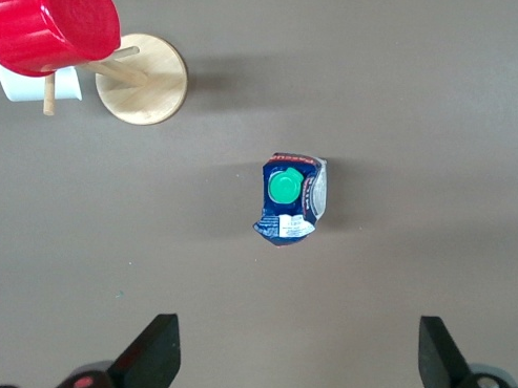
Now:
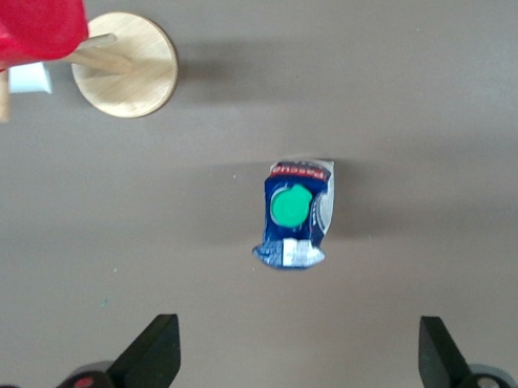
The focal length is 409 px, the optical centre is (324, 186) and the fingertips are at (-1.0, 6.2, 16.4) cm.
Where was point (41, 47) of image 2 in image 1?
[88, 50]
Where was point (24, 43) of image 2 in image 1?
[76, 47]
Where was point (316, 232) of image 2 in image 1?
[309, 214]
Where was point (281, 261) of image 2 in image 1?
[277, 234]
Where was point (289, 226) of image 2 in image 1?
[284, 203]
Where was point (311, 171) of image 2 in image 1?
[303, 158]
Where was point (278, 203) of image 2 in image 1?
[274, 184]
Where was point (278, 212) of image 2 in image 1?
[275, 191]
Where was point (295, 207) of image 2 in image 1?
[289, 186]
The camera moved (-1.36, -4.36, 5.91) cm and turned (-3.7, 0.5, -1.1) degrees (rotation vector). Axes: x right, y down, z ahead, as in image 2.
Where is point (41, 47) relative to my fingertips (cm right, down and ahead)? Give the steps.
Match in image 1: (88, 50)
Lens distortion: small
Without the rotation = (88, 50) rotated by (3.7, -0.5, 1.1) degrees = (80, 14)
Parallax in x = 80 − 41 = 39 px
Pixels from centre = 80 − 324 = -244 px
Depth = (focal length × move right − pixels from centre × move ahead) / parallax = (409 × (-1.36) − (-244) × 5.91) / 39 = (-556.24 − (-1442.04)) / 39 = 885.8 / 39 = 22.7 cm
Right of the camera ≈ -15.9 cm
Down from the camera ≈ -7.9 cm
From the fingertips = (right, down, depth) − fingertips = (-15.9, -7.9, 22.7) − (-1.0, 6.2, 16.4) = (-14.9, -14.1, 6.3) cm
If I closed now, would that point be between the fingertips? no
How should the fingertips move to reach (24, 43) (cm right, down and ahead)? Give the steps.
Match in image 1: (76, 47)
Lens distortion: small
Without the rotation = (76, 47) rotated by (3.7, -0.5, 1.1) degrees = (68, 11)
Parallax in x = 68 − 24 = 44 px
Pixels from centre = 68 − 324 = -256 px
Depth = (focal length × move right − pixels from centre × move ahead) / parallax = (409 × (-1.36) − (-256) × 5.91) / 44 = (-556.24 − (-1512.96)) / 44 = 956.72 / 44 = 21.7 cm
Right of the camera ≈ -16.1 cm
Down from the camera ≈ -7.7 cm
From the fingertips = (right, down, depth) − fingertips = (-16.1, -7.7, 21.7) − (-1.0, 6.2, 16.4) = (-15.1, -13.9, 5.3) cm
If I closed now, would that point be between the fingertips? no
